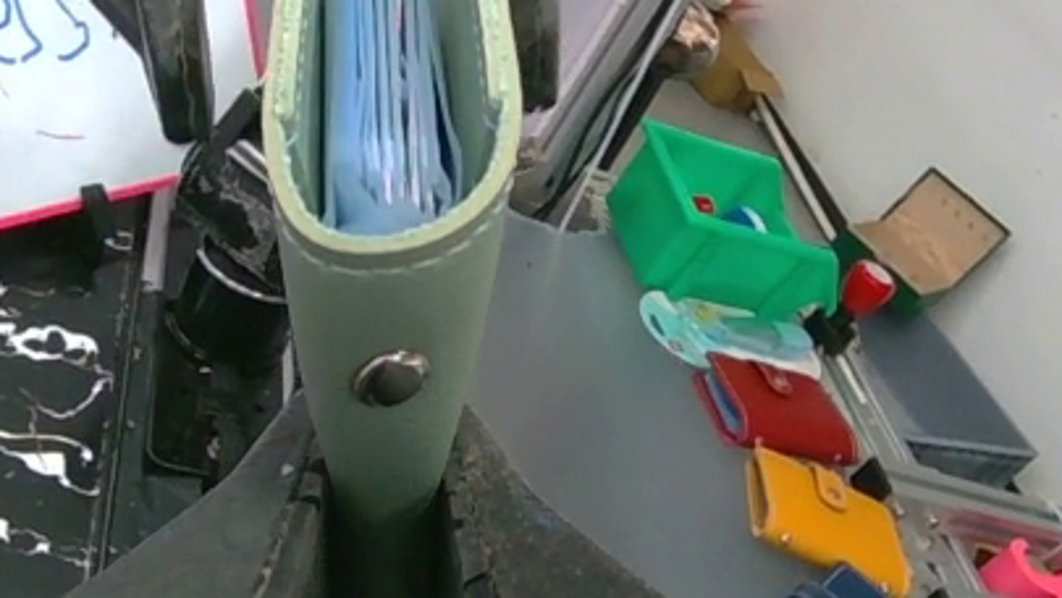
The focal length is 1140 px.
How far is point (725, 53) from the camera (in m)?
3.657
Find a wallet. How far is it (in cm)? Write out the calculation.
Pixel: (811, 512)
Opposite edges: (748, 484), (902, 550)
Size in pixels = sqrt((902 - 748)^2 + (550 - 484)^2) = 168 px
Physical size: about 11.1 cm
Depth = focal length * physical size / size in pixels = 1140 * 11.1 / 168 = 75.3 cm
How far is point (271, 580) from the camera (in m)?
0.084
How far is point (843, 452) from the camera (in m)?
0.790
